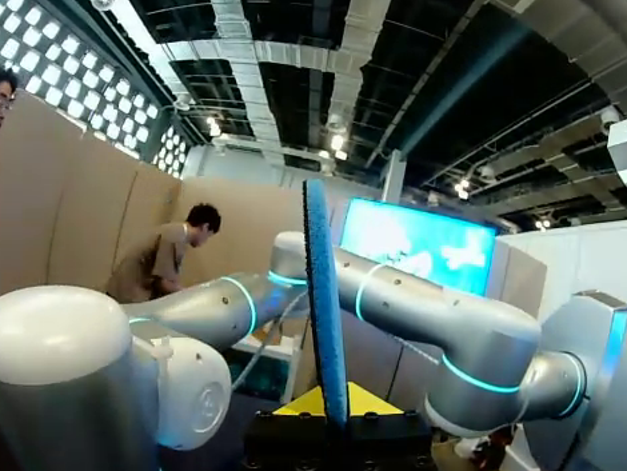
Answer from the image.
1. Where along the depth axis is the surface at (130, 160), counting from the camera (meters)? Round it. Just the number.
2.08
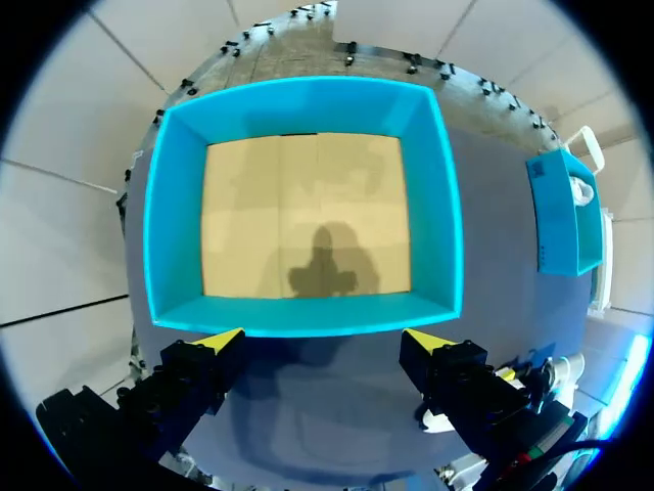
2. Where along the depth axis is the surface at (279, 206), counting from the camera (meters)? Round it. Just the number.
0.34
